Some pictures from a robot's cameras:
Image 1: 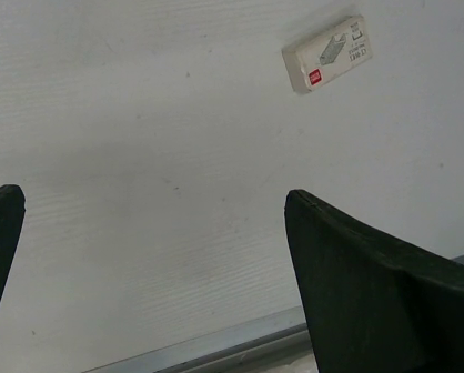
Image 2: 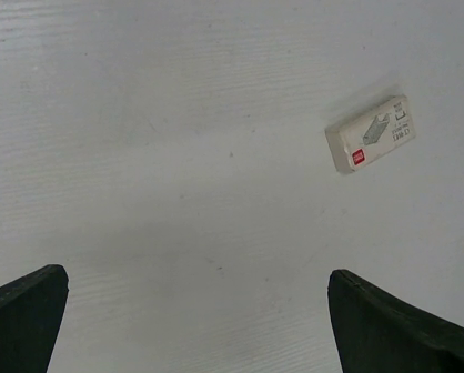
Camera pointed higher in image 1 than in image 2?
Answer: no
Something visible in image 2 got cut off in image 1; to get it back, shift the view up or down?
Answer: up
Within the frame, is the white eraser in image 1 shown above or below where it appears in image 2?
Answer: above
